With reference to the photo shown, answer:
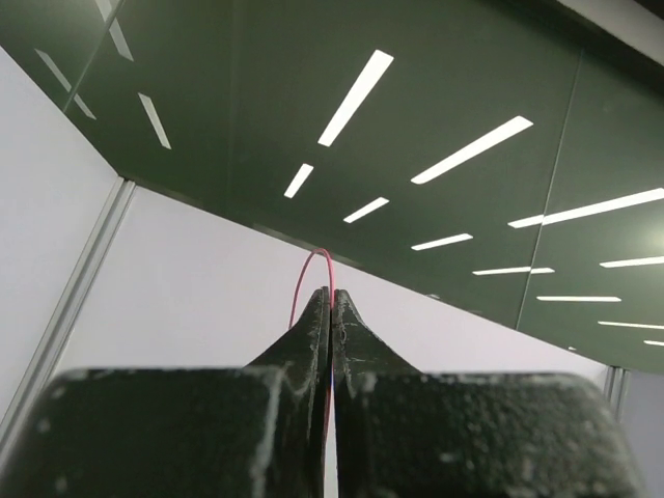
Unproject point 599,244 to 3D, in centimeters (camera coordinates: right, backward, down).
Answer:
(142.0, -216.5, -4.3)

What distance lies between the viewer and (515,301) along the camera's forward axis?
2.217 metres

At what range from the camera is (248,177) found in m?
2.034

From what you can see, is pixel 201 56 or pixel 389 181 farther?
pixel 389 181

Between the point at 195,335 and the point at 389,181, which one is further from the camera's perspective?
the point at 389,181

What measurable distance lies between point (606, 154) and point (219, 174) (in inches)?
80.30

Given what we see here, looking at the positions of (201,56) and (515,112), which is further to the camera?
(515,112)

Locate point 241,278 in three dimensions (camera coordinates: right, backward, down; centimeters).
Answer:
(-18.4, -79.0, 5.1)

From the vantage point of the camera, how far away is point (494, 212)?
6.934ft

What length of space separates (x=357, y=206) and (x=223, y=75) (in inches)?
34.94

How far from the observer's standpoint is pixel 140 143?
1.895 meters

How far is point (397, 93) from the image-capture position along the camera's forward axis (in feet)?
6.403

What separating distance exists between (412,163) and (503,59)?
29.05 inches

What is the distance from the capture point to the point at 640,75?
2.242m

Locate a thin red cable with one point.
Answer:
(331, 272)

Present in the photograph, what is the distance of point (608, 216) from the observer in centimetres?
215.1

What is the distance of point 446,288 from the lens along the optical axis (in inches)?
86.70

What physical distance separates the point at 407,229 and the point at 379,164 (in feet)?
1.212
